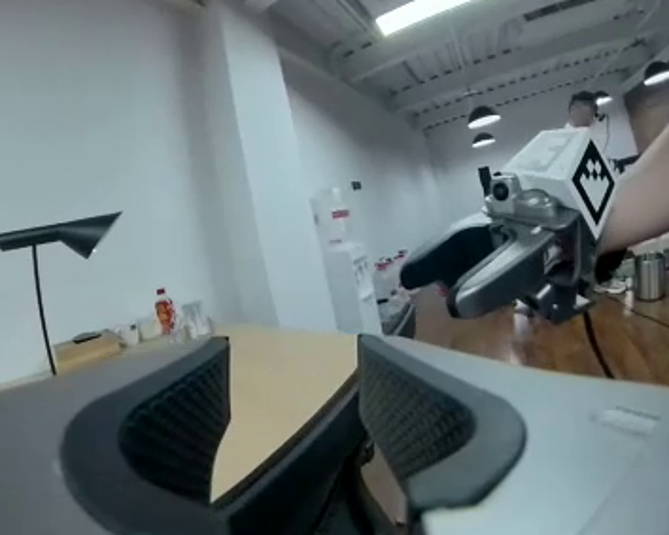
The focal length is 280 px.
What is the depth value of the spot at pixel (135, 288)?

112 cm

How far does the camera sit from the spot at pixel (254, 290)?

155 cm

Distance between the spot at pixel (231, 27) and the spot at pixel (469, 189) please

526 cm

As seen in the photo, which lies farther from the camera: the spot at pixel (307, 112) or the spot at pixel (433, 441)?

The spot at pixel (307, 112)

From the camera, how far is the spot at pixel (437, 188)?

557 cm

